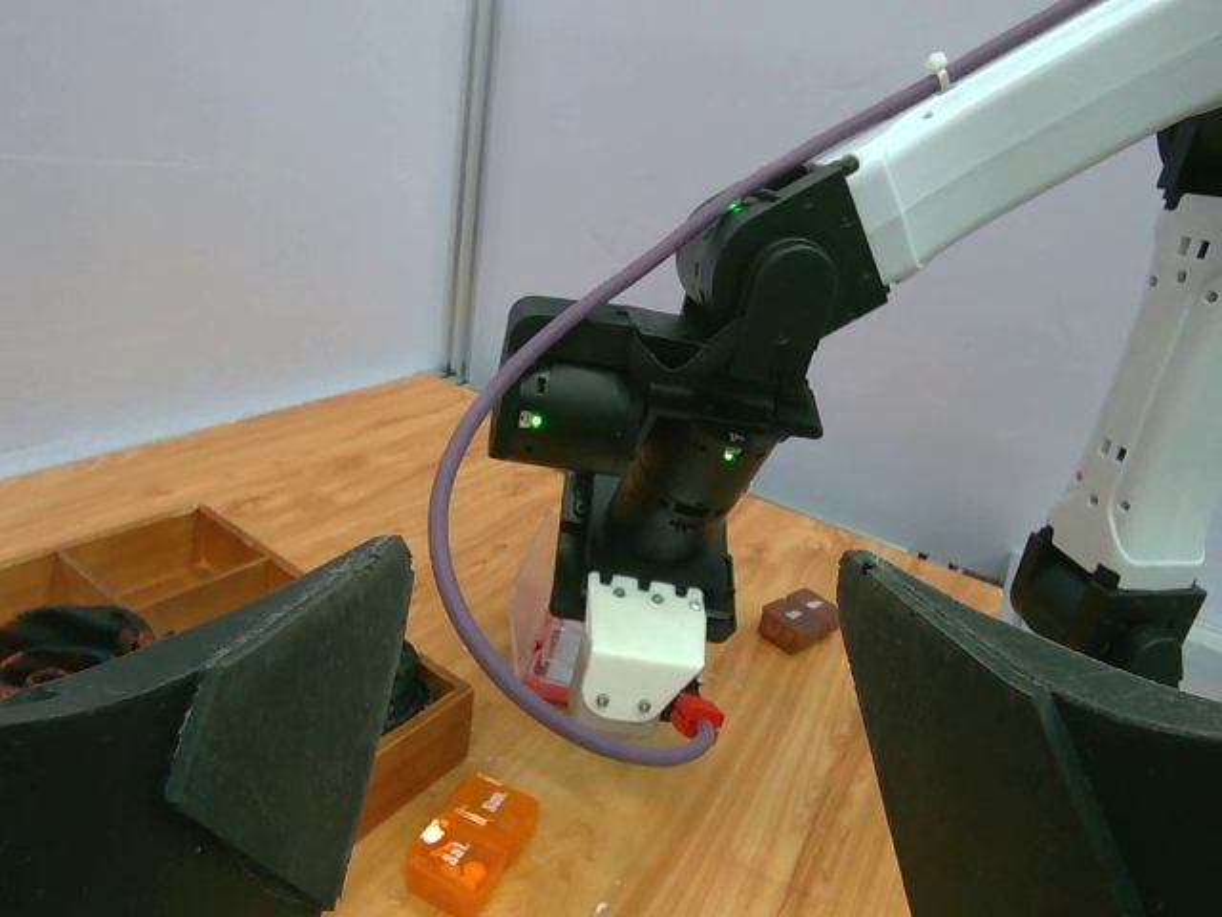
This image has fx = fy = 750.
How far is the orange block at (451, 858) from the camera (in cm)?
32.7
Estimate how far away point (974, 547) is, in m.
0.777
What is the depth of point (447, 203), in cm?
93.8
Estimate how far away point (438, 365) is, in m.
1.022
